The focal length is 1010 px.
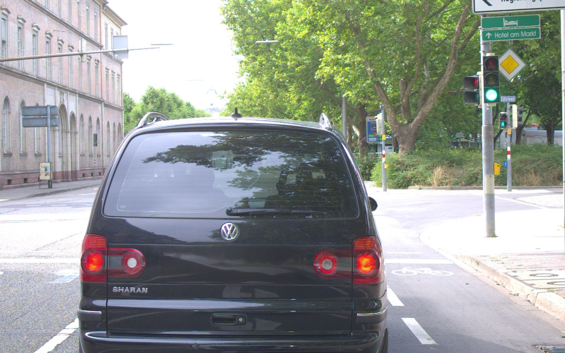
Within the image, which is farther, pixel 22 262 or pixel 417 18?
pixel 417 18

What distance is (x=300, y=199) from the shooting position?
17.3 feet

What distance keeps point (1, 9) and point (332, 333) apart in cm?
4513

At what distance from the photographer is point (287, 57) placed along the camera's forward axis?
200 feet

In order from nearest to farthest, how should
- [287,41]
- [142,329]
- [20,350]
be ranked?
[142,329], [20,350], [287,41]

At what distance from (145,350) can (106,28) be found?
240 ft

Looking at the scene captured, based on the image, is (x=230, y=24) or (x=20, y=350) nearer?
(x=20, y=350)

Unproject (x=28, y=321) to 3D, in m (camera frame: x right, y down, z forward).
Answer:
(-2.32, 1.35, 9.25)

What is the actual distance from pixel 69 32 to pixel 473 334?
5634cm

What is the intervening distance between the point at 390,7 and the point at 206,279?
40872 millimetres

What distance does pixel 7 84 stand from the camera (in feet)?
156

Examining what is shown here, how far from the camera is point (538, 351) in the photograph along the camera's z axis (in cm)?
817

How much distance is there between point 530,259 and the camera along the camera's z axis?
13.5 metres

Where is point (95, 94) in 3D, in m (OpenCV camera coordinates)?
(-12.91, -5.42, 70.39)

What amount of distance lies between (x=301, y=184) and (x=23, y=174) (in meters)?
46.9

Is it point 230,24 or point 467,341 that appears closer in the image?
point 467,341

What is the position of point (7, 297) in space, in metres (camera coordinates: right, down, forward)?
(-2.92, 1.32, 10.75)

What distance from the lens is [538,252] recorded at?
47.8 ft

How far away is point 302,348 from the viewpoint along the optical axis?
203 inches

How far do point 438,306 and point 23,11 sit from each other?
44313 millimetres

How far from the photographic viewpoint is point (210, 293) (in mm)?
5132

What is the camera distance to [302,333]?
512cm

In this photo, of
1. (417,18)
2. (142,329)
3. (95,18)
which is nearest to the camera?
(142,329)
